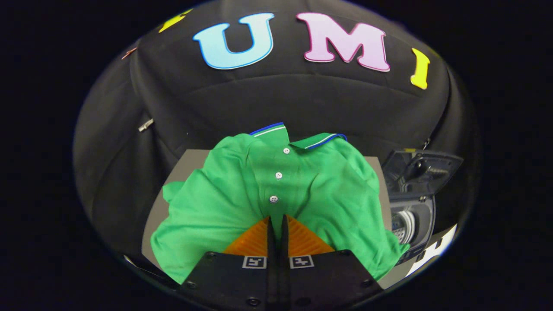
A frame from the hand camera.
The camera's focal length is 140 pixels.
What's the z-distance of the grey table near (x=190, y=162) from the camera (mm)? 252
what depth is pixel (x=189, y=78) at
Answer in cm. 44.3
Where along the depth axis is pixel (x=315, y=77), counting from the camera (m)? 0.456
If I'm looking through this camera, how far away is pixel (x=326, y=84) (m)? 0.473
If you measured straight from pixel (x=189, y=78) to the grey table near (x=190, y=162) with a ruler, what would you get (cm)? 53.8
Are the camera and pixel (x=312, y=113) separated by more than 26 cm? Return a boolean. true
